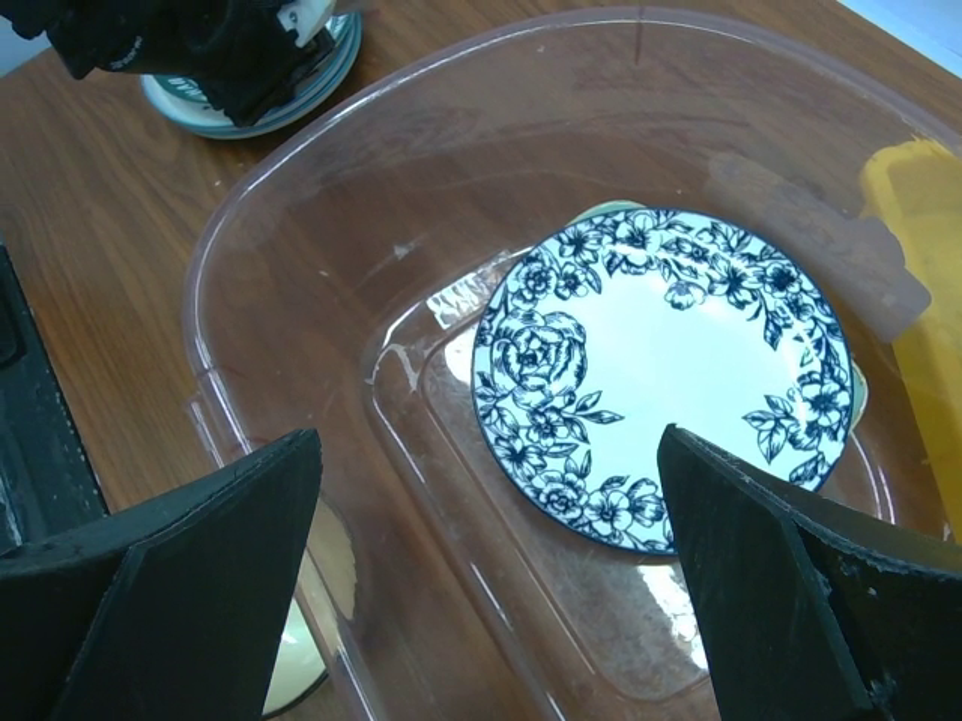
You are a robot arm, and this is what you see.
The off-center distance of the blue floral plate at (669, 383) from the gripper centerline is 11 cm to the right.
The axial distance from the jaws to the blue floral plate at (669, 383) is 14 cm.
